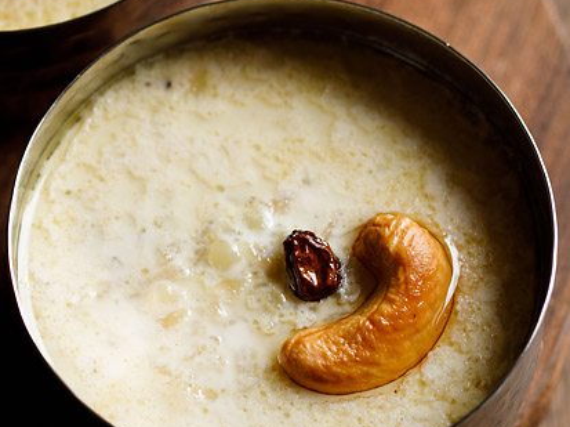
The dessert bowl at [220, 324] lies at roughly 355 millimeters from the camera.
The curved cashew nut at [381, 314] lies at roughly 346 millimeters from the camera.
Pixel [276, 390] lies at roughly 349 millimeters from the camera.
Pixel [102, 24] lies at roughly 377 millimeters from the camera.
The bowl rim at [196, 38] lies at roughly 376 millimeters from the camera.
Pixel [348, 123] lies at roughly 371 millimeters from the camera.
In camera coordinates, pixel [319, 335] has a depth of 347 millimeters.
